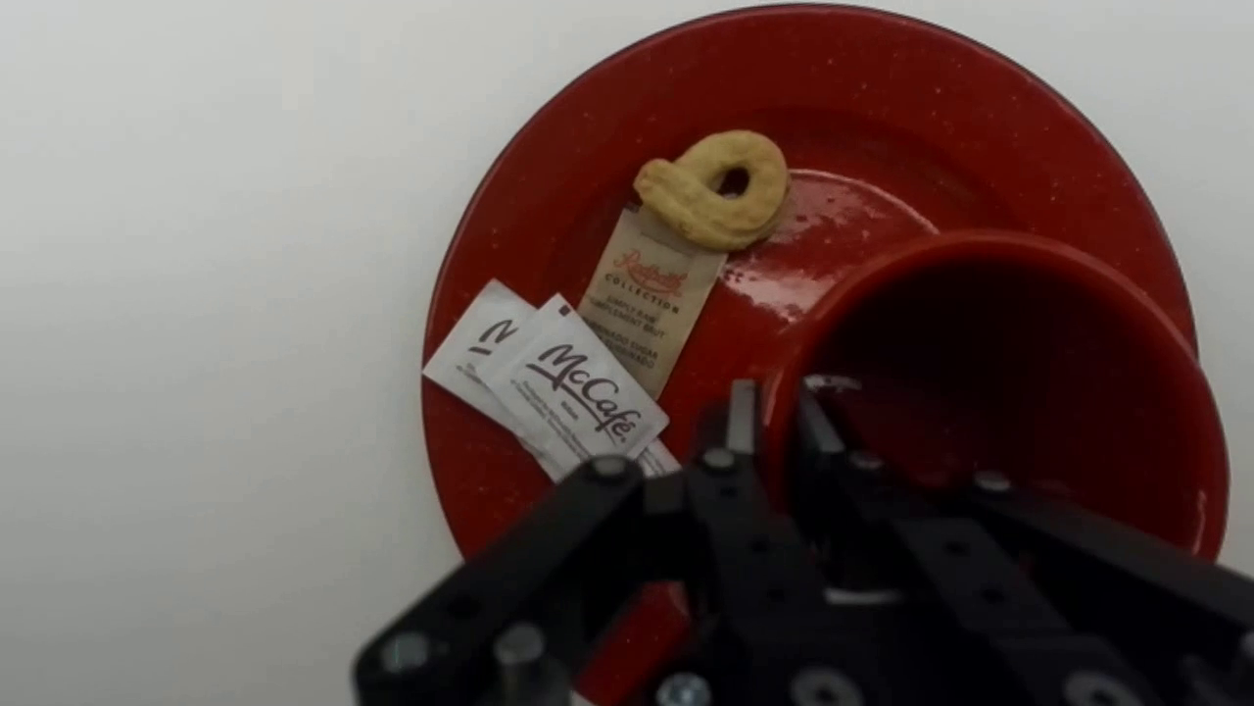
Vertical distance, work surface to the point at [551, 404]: 2 centimetres
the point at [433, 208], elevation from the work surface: 0 centimetres
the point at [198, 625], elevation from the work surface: 0 centimetres
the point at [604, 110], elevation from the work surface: 2 centimetres
